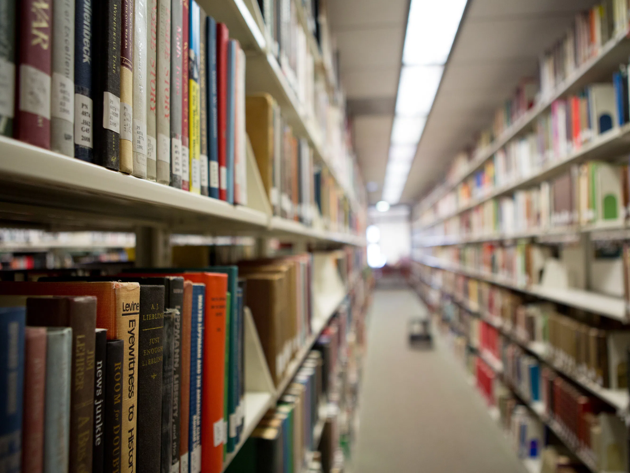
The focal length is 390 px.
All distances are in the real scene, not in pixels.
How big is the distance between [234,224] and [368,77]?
2.77m

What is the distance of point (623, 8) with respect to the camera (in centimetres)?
164

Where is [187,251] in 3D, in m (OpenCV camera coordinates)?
(-0.38, 0.04, 1.15)

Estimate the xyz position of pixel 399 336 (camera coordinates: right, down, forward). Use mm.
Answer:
(1295, 1536, 5925)

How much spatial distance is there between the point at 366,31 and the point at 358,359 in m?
2.74

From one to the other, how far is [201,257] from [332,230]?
1.34 m

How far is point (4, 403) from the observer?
0.28 meters

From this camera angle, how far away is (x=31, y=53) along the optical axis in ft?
1.02

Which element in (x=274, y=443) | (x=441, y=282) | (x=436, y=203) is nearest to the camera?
(x=274, y=443)

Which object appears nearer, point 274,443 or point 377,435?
point 274,443

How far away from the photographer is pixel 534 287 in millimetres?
2673

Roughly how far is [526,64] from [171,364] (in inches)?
135

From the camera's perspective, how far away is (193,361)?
1.82ft

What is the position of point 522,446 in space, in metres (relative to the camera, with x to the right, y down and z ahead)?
(1.41, 1.43, 2.62)

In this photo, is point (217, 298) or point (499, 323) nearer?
point (217, 298)

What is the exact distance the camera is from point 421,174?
747 cm

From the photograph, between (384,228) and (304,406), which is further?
(384,228)

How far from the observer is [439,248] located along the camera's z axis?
702cm

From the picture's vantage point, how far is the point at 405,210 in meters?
14.4

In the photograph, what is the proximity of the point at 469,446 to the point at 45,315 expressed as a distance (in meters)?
3.10

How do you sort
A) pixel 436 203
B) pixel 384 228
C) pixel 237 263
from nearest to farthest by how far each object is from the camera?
pixel 237 263
pixel 436 203
pixel 384 228

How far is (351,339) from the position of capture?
10.0 feet

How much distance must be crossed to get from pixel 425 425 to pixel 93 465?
10.4 ft
